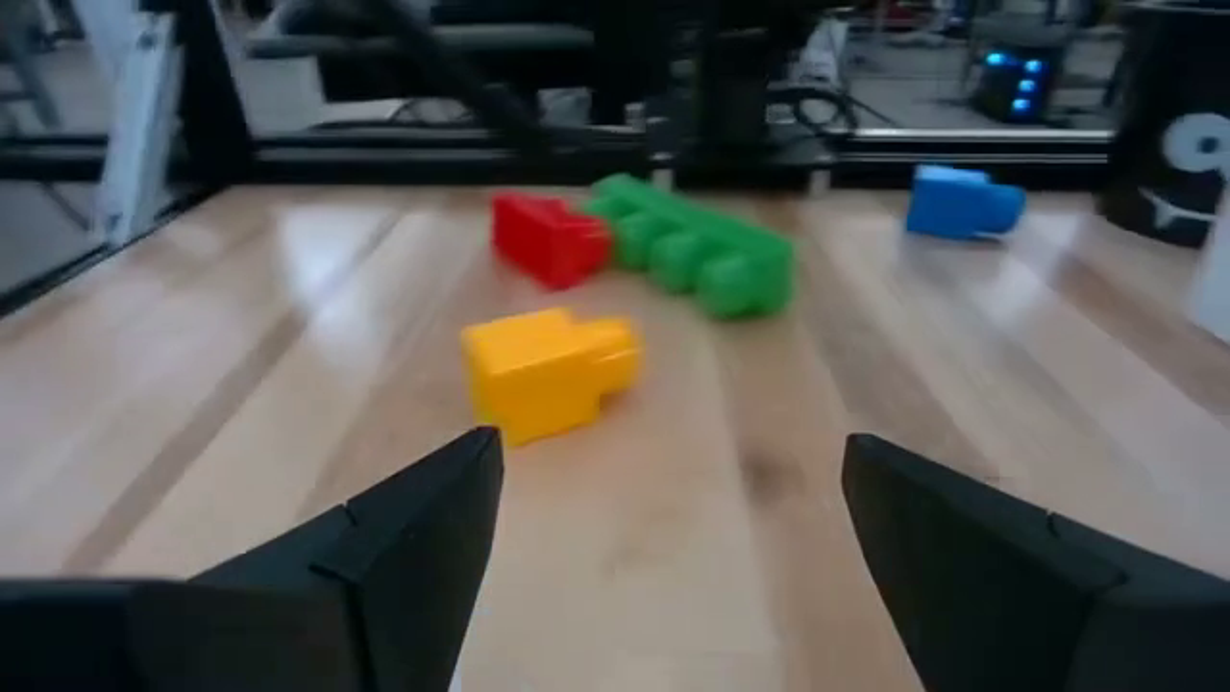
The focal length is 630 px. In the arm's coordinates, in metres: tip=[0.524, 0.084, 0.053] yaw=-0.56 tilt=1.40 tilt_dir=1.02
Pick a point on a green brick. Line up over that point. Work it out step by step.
Green brick: pixel (706, 252)
Going straight down, the gripper lands at: (668, 680)
Gap right in the image ~ 0.028 m
Gap up in the image ~ 0.189 m
Image right, in the arm's axes = (cos(yaw), sin(yaw)) = (cos(-0.56), sin(-0.56)) = (0.847, -0.531)
Image up, in the arm's axes = (-sin(yaw), cos(yaw)) = (0.531, 0.847)
Move = gap right * image right + gap up * image up = 0.028 * (0.847, -0.531) + 0.189 * (0.531, 0.847) = (0.124, 0.145) m
Target = tip + move = (0.524, 0.084) + (0.124, 0.145) = (0.648, 0.229) m
Length of the move = sqrt(0.124**2 + 0.145**2) = 0.191 m
Lined up to begin with (within 0.02 m)? 0.191 >= 0.02, so no
